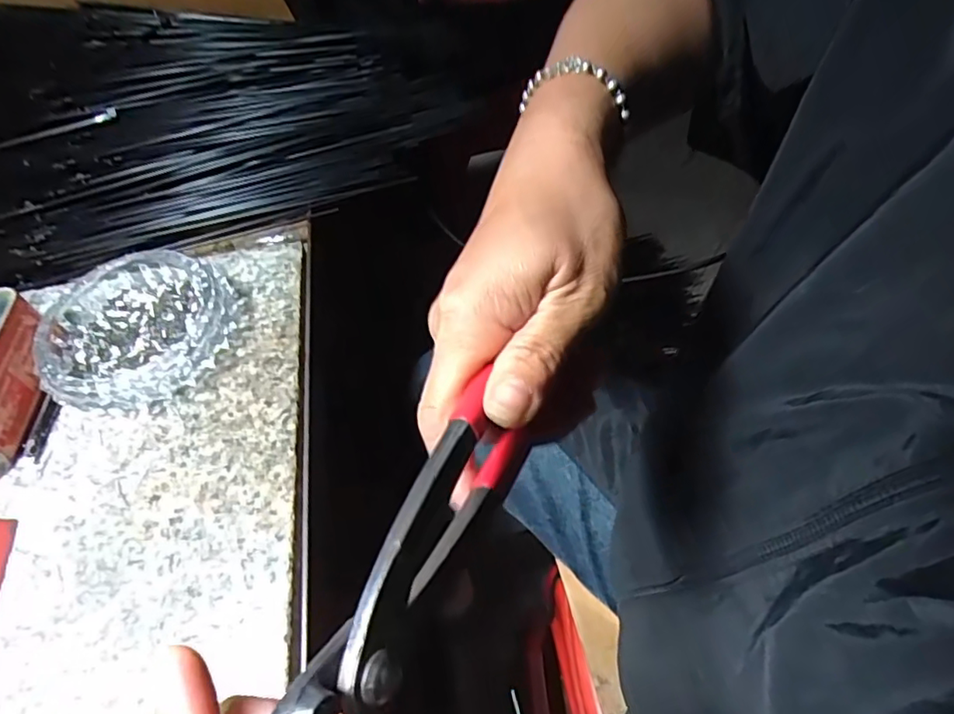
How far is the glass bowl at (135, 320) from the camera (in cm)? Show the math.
Endpoints: (36, 331), (233, 329)
Actual span ~ 13.3 cm
Apparent span = sqrt((233 - 36)**2 + (331 - 329)**2) = 197 px
Focal length ~ 580 px
Distance from the camera = focal length * actual span / apparent span = 580 * 13.3 / 197 = 39.2 cm
